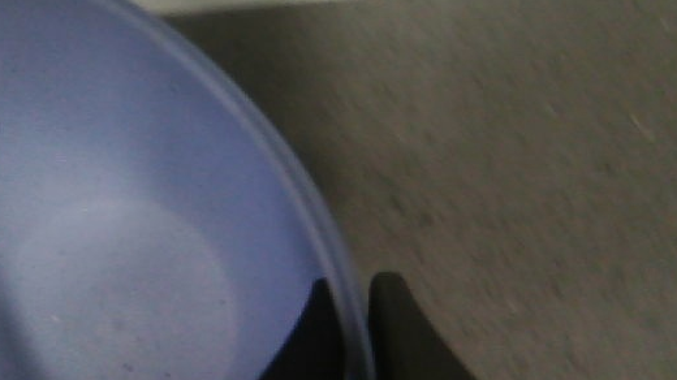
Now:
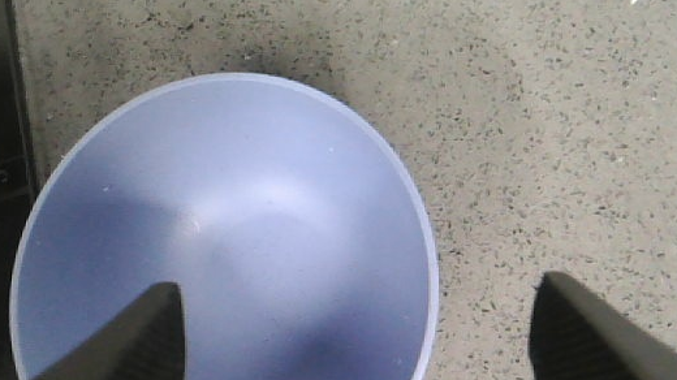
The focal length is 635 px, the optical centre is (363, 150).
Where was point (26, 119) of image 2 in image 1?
hidden
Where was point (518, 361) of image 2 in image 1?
out of view
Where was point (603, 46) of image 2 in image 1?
out of view
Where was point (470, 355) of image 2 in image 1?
out of view
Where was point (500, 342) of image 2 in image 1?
out of view
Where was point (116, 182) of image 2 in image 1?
out of view
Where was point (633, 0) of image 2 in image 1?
out of view
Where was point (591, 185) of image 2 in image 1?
out of view
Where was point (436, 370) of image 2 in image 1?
out of view
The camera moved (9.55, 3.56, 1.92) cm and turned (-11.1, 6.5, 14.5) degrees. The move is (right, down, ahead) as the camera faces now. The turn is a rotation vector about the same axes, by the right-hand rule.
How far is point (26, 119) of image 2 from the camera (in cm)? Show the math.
In image 1: hidden, so can't triangulate
Depth by eye ~ 32.1 cm
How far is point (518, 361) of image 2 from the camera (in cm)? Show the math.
In image 1: out of view, so can't triangulate
Depth by eye ~ 26.5 cm
